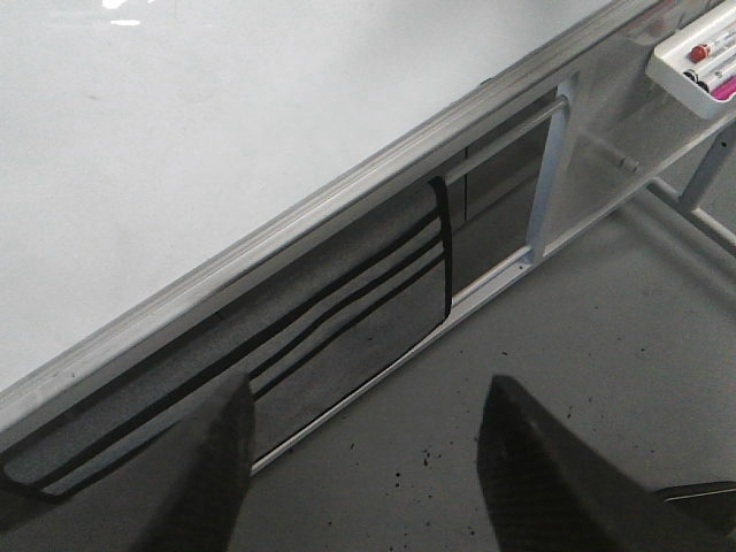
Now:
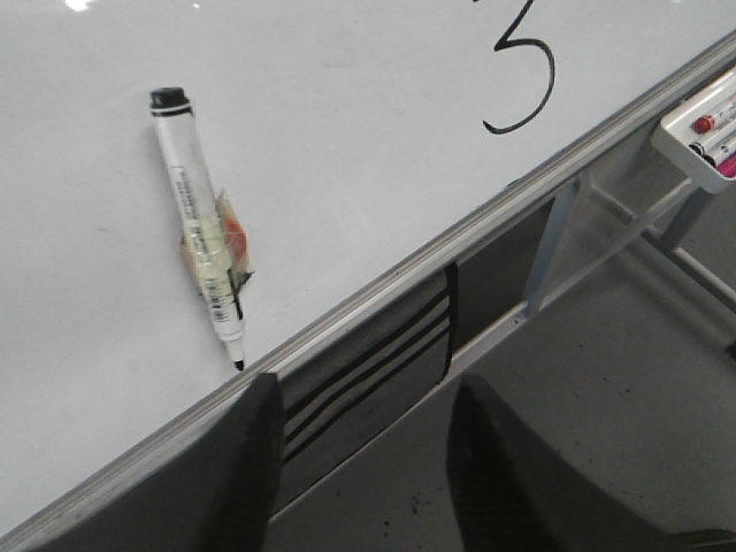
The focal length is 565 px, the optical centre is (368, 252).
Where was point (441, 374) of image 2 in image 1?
[442, 313]
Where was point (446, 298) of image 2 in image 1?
[437, 219]
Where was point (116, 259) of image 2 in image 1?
[104, 127]
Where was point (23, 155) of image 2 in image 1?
[18, 21]
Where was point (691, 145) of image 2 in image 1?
[685, 72]
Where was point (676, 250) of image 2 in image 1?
[694, 211]
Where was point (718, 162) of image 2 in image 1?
[711, 88]
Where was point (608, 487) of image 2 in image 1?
[620, 443]
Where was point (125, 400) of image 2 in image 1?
[118, 266]
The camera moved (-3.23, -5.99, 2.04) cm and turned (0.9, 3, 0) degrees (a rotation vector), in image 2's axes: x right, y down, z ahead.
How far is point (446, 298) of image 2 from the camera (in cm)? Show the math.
Match in image 1: (437, 219)
Lens distortion: small
Without the rotation = (437, 219) rotated by (-0.9, -3, 0) degrees = (407, 228)
Shift in y = 228 − 298 = -70 px
Pixels from centre = 228 − 252 = -24 px
Depth = (focal length × move down − pixels from centre × move ahead) ÷ shift = (565 × (-5.99) − (-24) × 2.04) ÷ (-70) = (-3384.35 − (-48.96)) ÷ (-70) = -3335.39 ÷ (-70) = 47.6 cm
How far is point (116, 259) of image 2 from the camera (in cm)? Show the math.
Match in image 1: (104, 127)
Lens distortion: small
Without the rotation = (104, 127) rotated by (-0.9, -3, 0) degrees = (68, 133)
Shift in y = 133 − 259 = -126 px
Pixels from centre = 133 − 252 = -119 px
Depth = (focal length × move down − pixels from centre × move ahead) ÷ shift = (565 × (-5.99) − (-119) × 2.04) ÷ (-126) = (-3384.35 − (-242.76)) ÷ (-126) = -3141.59 ÷ (-126) = 24.9 cm
